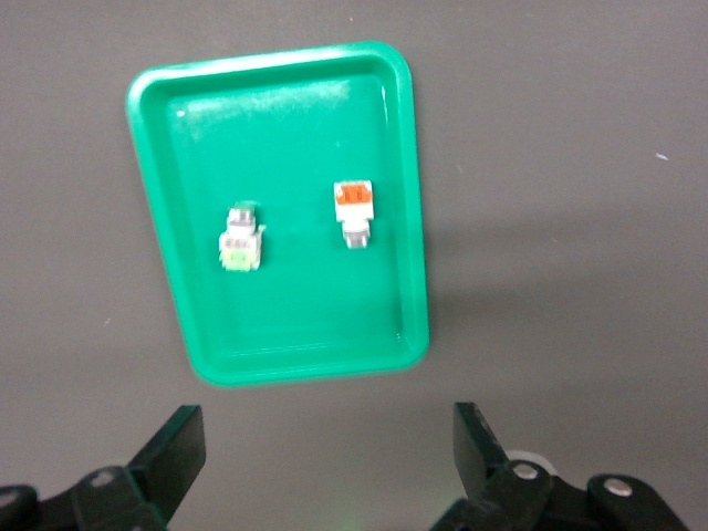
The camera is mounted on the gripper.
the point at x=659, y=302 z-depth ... 484 mm
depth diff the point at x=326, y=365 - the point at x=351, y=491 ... -85 mm
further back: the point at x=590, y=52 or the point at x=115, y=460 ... the point at x=115, y=460
